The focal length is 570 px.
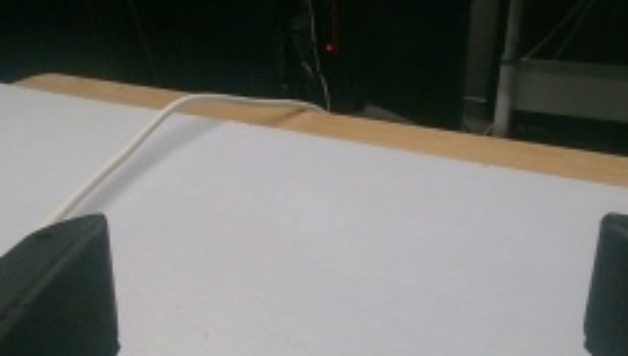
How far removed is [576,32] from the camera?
6.100ft

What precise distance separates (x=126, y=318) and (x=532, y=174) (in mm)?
281

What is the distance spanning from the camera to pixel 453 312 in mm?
271

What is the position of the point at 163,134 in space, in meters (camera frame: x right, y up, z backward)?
(-0.130, 0.037, -0.485)

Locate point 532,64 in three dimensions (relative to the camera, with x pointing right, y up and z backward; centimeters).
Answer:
(62.1, 32.3, -166.5)

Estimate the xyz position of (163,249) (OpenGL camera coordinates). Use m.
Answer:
(-0.087, -0.042, -0.324)

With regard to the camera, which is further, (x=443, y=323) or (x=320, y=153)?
(x=320, y=153)

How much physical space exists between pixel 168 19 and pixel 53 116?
43.42 inches

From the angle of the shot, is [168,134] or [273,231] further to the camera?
[168,134]

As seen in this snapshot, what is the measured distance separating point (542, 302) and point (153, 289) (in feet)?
0.641

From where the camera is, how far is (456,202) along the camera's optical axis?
0.366 meters

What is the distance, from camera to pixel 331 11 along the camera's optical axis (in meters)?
2.204

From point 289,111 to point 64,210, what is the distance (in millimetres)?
252

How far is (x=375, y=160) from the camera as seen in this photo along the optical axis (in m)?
0.426

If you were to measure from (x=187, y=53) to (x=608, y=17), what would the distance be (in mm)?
1284

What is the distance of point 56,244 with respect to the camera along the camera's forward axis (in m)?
0.079

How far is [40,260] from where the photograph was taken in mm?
75

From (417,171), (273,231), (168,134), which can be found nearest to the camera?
(273,231)

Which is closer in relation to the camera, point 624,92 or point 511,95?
point 624,92

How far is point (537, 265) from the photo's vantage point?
303 millimetres

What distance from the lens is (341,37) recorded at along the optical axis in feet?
7.397

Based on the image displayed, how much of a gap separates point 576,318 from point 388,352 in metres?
0.092

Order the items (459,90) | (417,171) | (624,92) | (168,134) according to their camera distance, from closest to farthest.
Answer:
(417,171) → (168,134) → (624,92) → (459,90)
